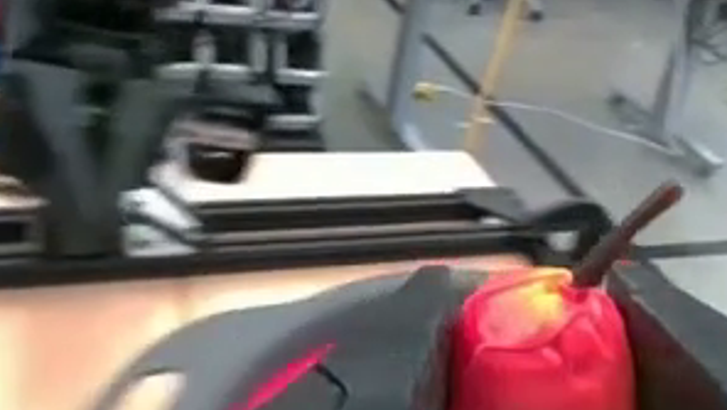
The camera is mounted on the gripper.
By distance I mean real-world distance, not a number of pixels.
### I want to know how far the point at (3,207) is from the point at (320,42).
Straight line: 174.2 cm.

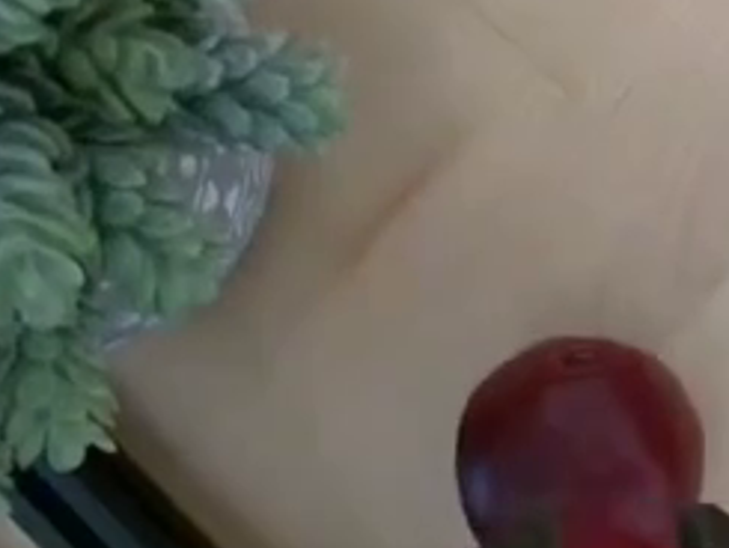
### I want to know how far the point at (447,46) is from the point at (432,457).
Straight line: 8.8 cm.

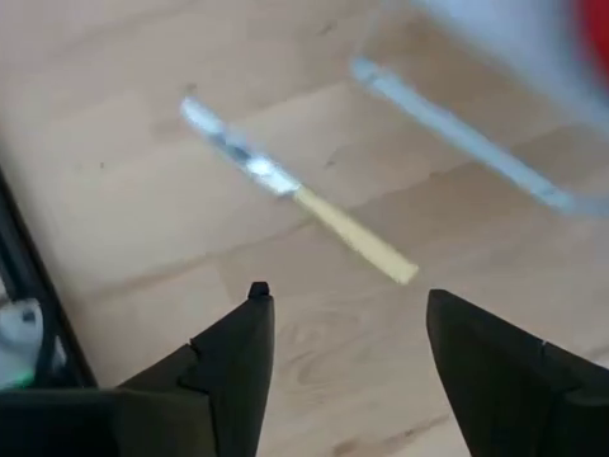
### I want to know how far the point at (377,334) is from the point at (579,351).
Straight line: 17.7 cm.

